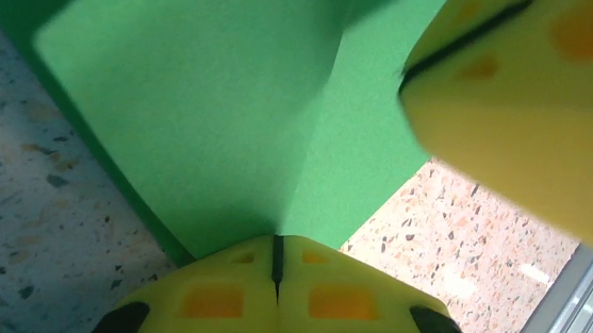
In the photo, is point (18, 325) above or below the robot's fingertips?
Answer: Below
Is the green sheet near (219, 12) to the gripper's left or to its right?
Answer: Left
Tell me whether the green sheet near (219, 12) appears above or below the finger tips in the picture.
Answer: Above
